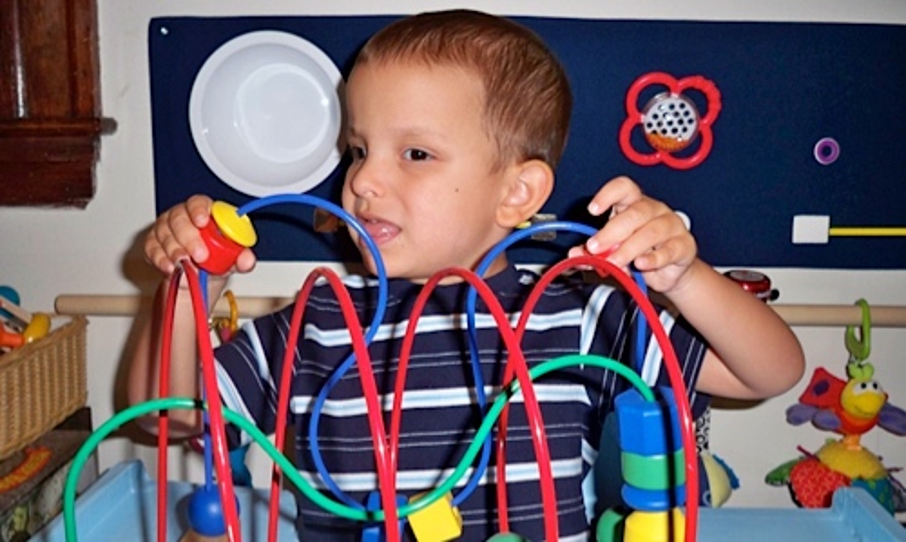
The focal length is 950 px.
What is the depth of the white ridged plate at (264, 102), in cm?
110.6
